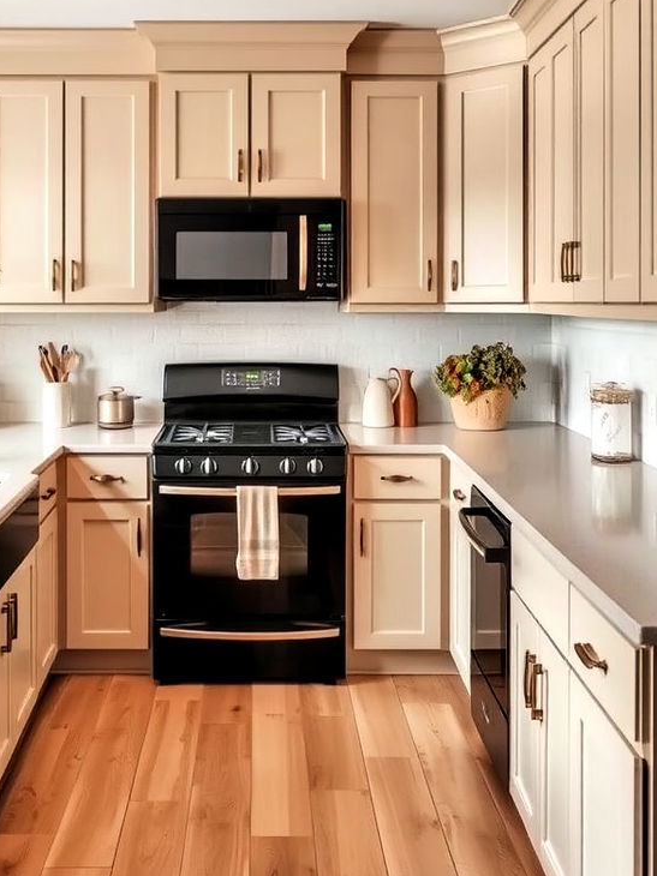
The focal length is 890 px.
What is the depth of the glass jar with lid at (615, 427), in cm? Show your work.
Opposite edges: (612, 382), (612, 463)
True span: about 25.4 cm
Span in pixels = 463 - 382 = 81 px
Distance = focal length * true span / span in pixels = 890 * 25.4 / 81 = 279.1 cm
